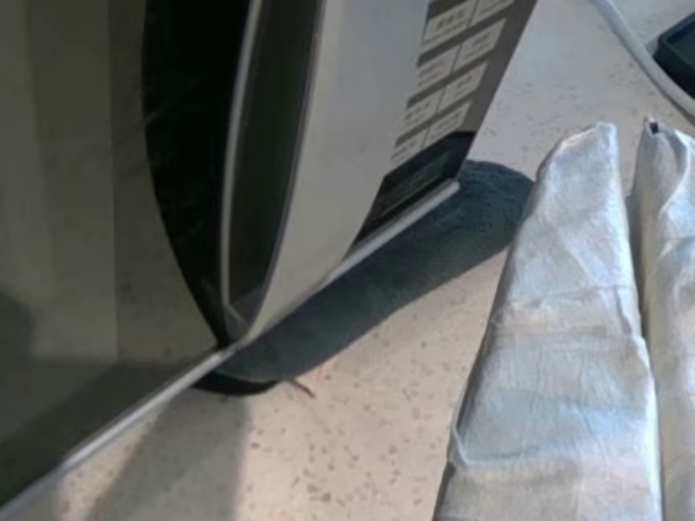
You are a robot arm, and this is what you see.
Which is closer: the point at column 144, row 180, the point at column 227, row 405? The point at column 144, row 180
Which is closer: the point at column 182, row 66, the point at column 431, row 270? The point at column 182, row 66
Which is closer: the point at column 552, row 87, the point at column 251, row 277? The point at column 251, row 277
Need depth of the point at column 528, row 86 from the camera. Approx. 490 millimetres
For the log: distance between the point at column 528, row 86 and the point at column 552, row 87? Approx. 14 millimetres
